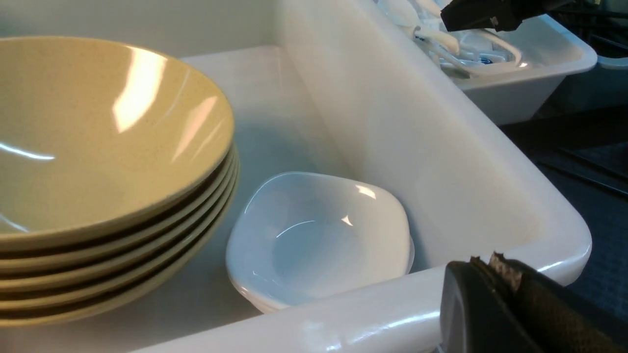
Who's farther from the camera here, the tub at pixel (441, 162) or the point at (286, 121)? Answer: The point at (286, 121) is farther.
